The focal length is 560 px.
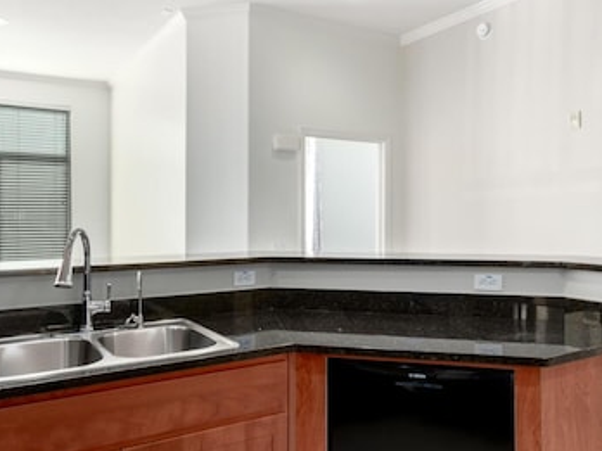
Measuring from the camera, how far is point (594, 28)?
3455mm

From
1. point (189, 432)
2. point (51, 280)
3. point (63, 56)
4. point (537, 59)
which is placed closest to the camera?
point (189, 432)

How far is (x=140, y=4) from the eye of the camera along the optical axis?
4.15m

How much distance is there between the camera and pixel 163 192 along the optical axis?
4904mm

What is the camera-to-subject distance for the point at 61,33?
478 centimetres

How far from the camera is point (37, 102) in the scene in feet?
20.3

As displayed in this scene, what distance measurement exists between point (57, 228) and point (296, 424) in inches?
213

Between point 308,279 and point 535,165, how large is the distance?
227 centimetres

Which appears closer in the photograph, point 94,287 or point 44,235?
point 94,287

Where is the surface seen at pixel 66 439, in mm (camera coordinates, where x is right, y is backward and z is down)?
(-604, -1445, 549)

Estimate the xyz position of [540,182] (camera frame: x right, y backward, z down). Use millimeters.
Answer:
(1638, -3865, -303)

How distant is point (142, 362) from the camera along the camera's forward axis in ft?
5.11

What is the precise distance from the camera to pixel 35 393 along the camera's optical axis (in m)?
1.40

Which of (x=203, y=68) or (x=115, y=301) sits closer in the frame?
(x=115, y=301)

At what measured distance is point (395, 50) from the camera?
5.07 metres

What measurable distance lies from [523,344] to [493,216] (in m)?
2.59

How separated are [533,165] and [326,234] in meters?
2.31

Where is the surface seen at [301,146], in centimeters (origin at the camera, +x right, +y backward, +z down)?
(0, -452, -65)

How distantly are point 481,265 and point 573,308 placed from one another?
0.35 meters

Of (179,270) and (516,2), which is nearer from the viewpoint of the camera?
(179,270)

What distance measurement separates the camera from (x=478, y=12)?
14.1ft

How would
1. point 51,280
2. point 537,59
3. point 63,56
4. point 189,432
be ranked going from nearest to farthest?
point 189,432 < point 51,280 < point 537,59 < point 63,56

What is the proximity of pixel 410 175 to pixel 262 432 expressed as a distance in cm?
369
